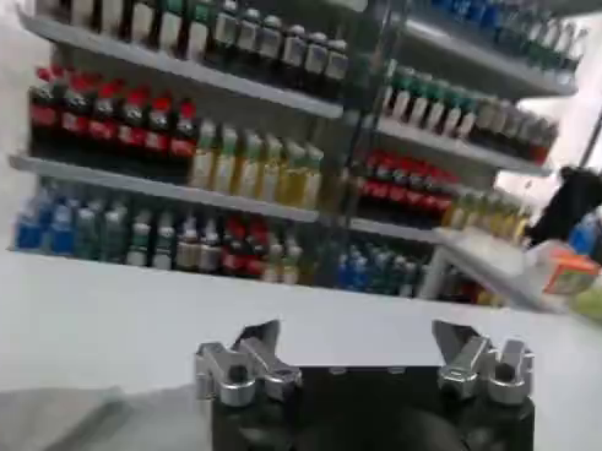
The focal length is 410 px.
[INFO] how much farther the spot at pixel x=189, y=83 is than the spot at pixel x=357, y=146 (m): 0.28
[INFO] additional distance the spot at pixel x=287, y=124 beyond the spot at pixel x=19, y=326 (m): 1.24
[INFO] the spot at pixel x=498, y=142 z distance from camera (m): 1.58
[INFO] the spot at pixel x=147, y=205 z distance from camera (m): 1.47
[INFO] the spot at pixel x=435, y=93 depth (from camera) (m): 1.43
[INFO] the spot at pixel x=435, y=93 ↔ the spot at pixel x=287, y=124 distance (m): 0.59
